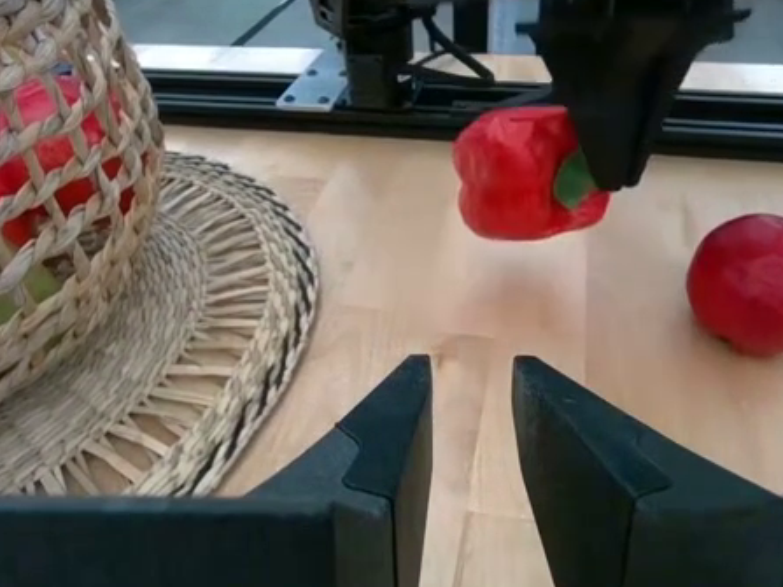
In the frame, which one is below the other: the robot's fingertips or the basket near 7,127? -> The robot's fingertips
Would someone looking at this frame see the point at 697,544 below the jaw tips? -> Yes
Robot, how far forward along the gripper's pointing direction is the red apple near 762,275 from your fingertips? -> Roughly 14.6 centimeters
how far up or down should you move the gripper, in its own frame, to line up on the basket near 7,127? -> Up 4.1 centimeters
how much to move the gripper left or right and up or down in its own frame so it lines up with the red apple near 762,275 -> Right 14.8 centimeters / down 2.7 centimeters
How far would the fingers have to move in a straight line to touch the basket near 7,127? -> Roughly 18.7 centimeters
